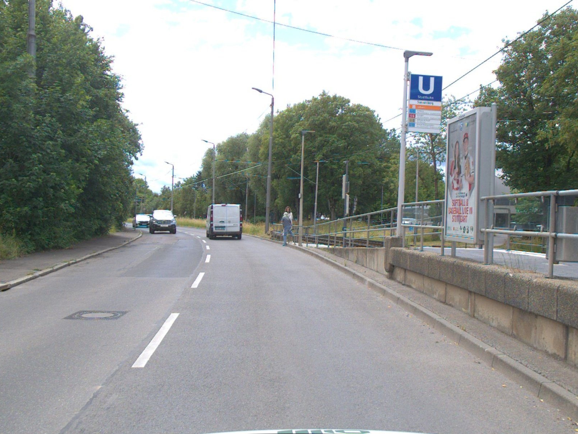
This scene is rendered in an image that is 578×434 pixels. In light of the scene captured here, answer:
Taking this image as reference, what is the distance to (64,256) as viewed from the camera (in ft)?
60.5

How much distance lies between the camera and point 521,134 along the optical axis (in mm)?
37867

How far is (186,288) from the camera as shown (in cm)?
1192

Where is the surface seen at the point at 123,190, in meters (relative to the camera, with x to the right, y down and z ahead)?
(-8.39, -1.27, 29.53)

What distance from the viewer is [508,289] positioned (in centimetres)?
679

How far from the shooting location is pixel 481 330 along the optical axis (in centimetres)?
723

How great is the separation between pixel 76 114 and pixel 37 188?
4.98m

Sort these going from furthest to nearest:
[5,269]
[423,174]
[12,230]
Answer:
[423,174], [12,230], [5,269]

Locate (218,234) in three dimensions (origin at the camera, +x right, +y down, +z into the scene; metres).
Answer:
(-3.89, 0.90, 32.25)

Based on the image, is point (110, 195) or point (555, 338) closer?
point (555, 338)

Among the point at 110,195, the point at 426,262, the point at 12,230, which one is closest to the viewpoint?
the point at 426,262

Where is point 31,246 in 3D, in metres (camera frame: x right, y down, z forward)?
(-7.96, 0.86, 18.08)

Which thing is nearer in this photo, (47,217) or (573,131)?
(47,217)

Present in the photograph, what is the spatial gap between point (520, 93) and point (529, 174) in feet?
16.2

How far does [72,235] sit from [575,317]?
1984cm

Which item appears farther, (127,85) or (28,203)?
(127,85)

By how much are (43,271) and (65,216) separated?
848cm

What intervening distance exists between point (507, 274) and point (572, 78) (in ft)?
90.4

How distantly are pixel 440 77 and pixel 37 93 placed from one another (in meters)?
13.2

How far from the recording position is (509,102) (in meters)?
34.8

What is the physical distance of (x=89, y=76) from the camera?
24.3m

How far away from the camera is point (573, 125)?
29185mm

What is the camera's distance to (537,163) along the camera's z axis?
3596 centimetres
